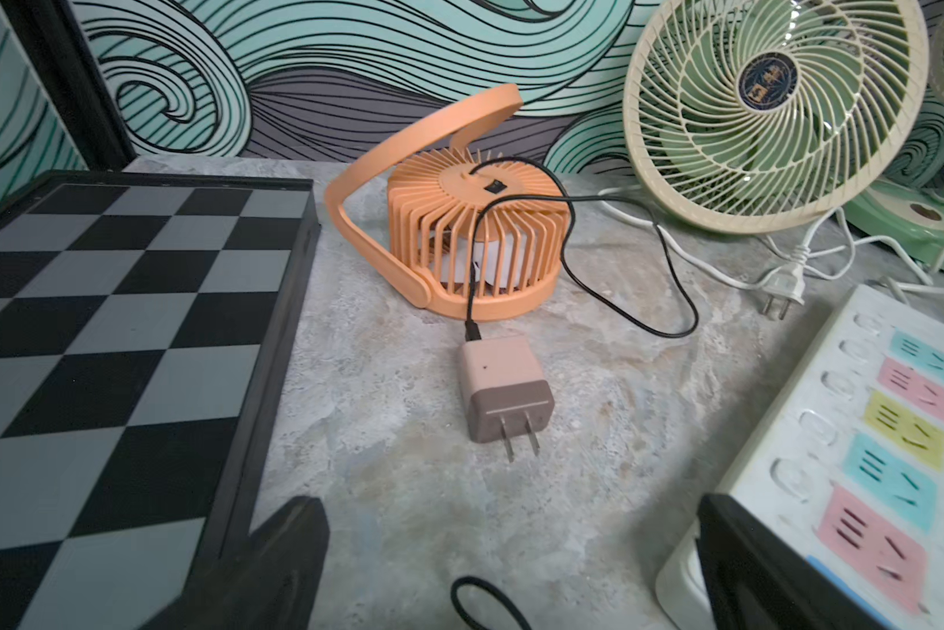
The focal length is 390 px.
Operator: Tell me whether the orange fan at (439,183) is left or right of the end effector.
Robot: left
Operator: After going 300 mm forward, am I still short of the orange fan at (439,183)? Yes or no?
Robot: no
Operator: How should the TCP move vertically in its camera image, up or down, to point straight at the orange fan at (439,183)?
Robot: up
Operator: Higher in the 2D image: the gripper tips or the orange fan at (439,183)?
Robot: the orange fan at (439,183)
